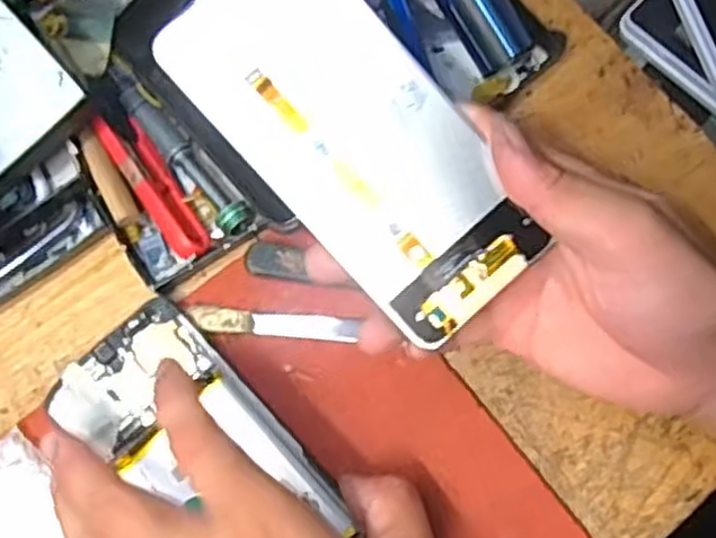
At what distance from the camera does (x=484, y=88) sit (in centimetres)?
39.6

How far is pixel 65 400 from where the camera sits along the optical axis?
370mm

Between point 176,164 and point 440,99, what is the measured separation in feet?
0.49

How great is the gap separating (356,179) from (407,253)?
34 mm

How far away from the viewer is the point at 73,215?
395 millimetres

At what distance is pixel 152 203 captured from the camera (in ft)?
1.25

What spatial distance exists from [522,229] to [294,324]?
0.13m

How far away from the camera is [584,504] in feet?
1.17

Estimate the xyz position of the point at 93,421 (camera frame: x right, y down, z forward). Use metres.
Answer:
(-0.115, 0.066, 0.367)

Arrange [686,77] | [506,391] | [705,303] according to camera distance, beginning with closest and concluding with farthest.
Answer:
[705,303]
[506,391]
[686,77]

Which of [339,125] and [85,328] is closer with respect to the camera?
[339,125]

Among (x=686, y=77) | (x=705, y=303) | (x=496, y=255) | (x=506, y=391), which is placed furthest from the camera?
(x=686, y=77)

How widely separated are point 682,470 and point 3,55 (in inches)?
14.16

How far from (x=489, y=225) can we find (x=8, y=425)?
9.39 inches

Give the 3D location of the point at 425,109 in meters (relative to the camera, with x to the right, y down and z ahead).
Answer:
(0.026, -0.061, 0.304)

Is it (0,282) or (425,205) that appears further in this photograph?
(0,282)

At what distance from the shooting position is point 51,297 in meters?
0.40

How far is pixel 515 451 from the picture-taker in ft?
1.19

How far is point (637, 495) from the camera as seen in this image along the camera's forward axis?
14.00 inches

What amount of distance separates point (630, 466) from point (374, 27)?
0.725ft

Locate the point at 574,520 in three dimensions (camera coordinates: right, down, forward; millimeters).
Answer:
(95, 109, 354)

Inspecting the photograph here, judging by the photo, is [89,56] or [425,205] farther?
[89,56]

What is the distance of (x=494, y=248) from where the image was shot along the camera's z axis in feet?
1.00
